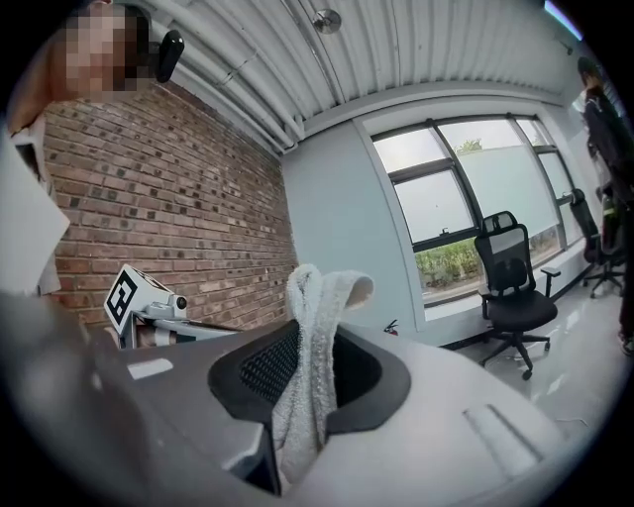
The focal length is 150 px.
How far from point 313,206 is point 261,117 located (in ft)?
3.40

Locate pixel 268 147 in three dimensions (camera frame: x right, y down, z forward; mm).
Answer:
(-567, -1258, 1598)

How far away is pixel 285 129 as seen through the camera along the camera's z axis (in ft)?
5.07

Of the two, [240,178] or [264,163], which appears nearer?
[240,178]

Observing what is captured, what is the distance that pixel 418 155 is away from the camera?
57.22 inches

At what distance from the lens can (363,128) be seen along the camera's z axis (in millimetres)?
1411

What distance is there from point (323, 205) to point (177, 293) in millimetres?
1425

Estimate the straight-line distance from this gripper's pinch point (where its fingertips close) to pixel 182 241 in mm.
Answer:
827

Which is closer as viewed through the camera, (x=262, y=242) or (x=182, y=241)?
(x=182, y=241)

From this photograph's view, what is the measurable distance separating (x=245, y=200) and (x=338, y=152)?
1.17 m

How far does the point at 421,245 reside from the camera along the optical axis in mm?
1408

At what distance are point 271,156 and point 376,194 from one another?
4.314 feet

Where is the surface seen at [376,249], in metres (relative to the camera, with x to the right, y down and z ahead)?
(0.577, 0.001, 1.334)

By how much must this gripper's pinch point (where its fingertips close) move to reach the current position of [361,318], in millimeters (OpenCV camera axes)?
(457, 626, 1243)

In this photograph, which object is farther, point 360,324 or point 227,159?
point 360,324

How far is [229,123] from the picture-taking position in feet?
3.35

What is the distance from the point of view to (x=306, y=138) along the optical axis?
1.70 meters

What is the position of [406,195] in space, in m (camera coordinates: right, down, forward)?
(1.037, -0.604, 1.488)

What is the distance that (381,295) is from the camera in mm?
1290

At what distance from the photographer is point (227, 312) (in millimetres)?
746

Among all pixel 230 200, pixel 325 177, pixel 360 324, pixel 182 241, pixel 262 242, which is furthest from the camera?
pixel 325 177

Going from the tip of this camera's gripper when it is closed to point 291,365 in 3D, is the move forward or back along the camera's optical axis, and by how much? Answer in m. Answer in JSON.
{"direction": "back", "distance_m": 0.023}

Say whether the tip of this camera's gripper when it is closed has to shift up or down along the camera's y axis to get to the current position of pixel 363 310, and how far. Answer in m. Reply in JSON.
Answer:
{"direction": "down", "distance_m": 0.543}

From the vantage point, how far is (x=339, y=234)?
4.864 feet

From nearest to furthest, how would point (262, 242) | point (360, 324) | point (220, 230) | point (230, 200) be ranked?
1. point (220, 230)
2. point (230, 200)
3. point (262, 242)
4. point (360, 324)

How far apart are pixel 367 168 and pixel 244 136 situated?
50.75 inches

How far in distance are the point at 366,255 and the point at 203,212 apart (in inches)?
52.12
